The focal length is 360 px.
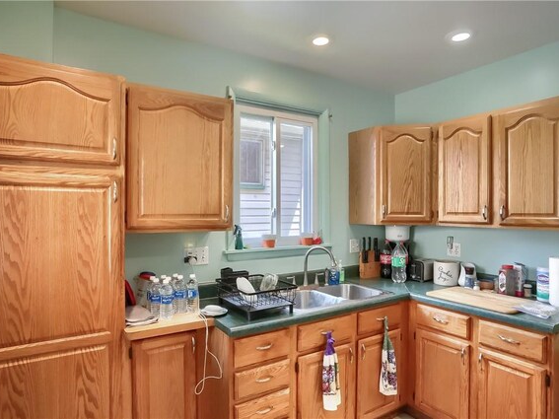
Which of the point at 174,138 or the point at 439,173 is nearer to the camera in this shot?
the point at 174,138

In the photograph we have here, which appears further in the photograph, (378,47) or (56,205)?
(378,47)

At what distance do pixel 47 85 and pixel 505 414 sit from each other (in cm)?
281

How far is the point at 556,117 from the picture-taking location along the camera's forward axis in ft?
6.83

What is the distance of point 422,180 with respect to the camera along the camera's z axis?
9.09 ft

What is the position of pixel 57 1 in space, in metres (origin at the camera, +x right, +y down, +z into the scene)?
(-1.14, -1.07, 1.81)

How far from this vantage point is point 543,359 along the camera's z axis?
72.6 inches

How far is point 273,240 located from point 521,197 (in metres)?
1.60

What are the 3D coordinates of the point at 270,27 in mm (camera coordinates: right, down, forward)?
(-53, -1074, 2097)

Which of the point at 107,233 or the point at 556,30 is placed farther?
the point at 556,30

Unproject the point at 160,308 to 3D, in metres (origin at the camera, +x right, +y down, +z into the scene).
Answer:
(-0.62, 0.51, 1.82)

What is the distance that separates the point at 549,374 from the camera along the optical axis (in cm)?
183

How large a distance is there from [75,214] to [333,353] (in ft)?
4.95

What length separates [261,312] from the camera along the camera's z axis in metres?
1.92

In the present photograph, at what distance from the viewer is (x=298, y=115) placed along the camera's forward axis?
9.08ft

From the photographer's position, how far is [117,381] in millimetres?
1613

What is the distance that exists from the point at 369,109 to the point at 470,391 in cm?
225

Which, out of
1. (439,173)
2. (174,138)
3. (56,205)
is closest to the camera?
(56,205)

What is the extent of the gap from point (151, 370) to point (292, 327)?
738 millimetres

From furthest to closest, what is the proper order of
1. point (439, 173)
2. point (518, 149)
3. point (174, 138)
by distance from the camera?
point (439, 173) → point (518, 149) → point (174, 138)

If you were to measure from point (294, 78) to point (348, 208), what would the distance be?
1143 mm

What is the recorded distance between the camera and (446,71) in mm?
2807

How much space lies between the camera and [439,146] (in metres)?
2.71
